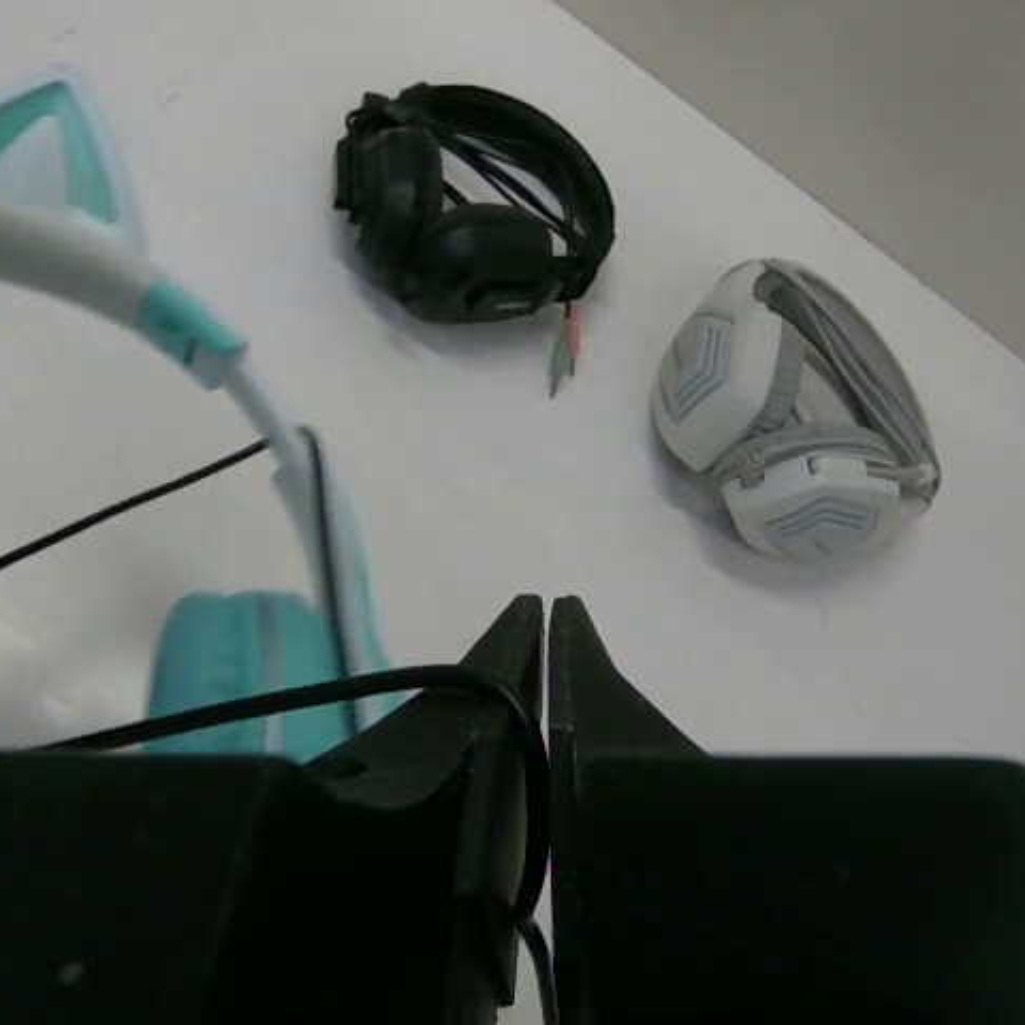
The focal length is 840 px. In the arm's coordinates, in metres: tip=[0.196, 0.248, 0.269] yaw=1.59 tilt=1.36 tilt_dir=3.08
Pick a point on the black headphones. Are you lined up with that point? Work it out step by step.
Black headphones: at (470, 261)
Going straight down, the gripper lands at: (353, 800)
Gap right in the image ≈ 0.018 m
Gap up in the image ≈ 0.261 m
Image right, in the arm's axes = (cos(yaw), sin(yaw)) = (cos(1.59), sin(1.59)) = (-0.019, 1.000)
Image up, in the arm's axes = (-sin(yaw), cos(yaw)) = (-1.000, -0.019)
Move = gap right · image right + gap up · image up = 0.018 · (-0.019, 1.000) + 0.261 · (-1.000, -0.019) = (-0.261, 0.013) m
Goal = tip + move = (0.196, 0.248) + (-0.261, 0.013) = (-0.065, 0.261) m
Length of the move = √((-0.261)² + 0.013²) = 0.261 m
Lined up (within 0.02 m)? 0.261 ≥ 0.02, so no
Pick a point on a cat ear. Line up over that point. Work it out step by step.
Cat ear: at (30, 144)
Going straight down, the gripper lands at: (353, 800)
Gap right in the image ≈ -0.117 m
Gap up in the image ≈ 0.108 m
Image right, in the arm's axes = (cos(yaw), sin(yaw)) = (cos(1.59), sin(1.59)) = (-0.019, 1.000)
Image up, in the arm's axes = (-sin(yaw), cos(yaw)) = (-1.000, -0.019)
Move = gap right · image right + gap up · image up = -0.117 · (-0.019, 1.000) + 0.108 · (-1.000, -0.019) = (-0.106, -0.119) m
Goal = tip + move = (0.196, 0.248) + (-0.106, -0.119) = (0.090, 0.129) m
Length of the move = √((-0.106)² + (-0.119)²) = 0.159 m
Lined up before moving (within 0.02 m)? 0.159 ≥ 0.02, so no
